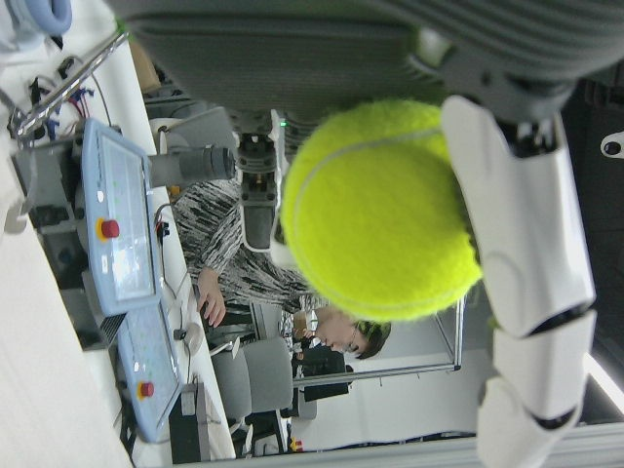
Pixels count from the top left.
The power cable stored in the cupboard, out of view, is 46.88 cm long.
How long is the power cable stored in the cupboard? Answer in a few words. 46.88 cm
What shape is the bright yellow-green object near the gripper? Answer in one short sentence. It is round, like a sphere.
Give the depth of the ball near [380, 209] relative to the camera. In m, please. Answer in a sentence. It's about 0.118 m away.
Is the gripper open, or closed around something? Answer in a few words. Closed around a tennis ball
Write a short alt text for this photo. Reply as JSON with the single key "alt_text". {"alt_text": "A robotic hand holding a tennis ball in a lab, with a person seated at a desk in the background and the view turned sideways."}
